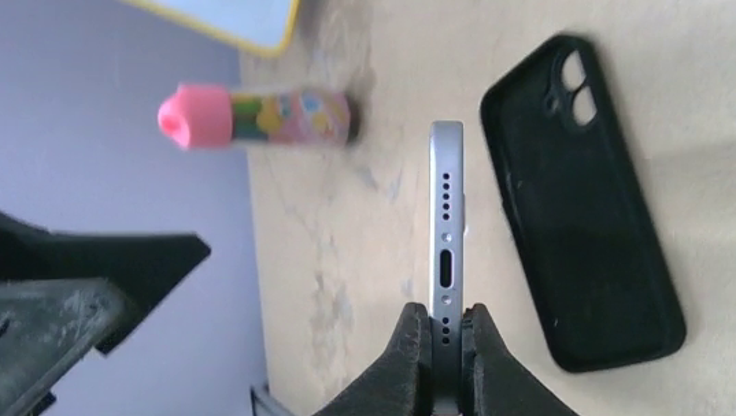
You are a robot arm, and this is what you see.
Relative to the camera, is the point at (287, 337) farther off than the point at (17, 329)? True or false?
true
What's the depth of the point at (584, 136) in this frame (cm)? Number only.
26.3
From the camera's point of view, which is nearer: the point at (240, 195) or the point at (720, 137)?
point at (720, 137)
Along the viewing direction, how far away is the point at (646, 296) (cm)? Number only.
23.8
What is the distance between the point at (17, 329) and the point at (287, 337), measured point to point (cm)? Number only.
46.0
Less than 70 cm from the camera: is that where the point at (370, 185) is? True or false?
true
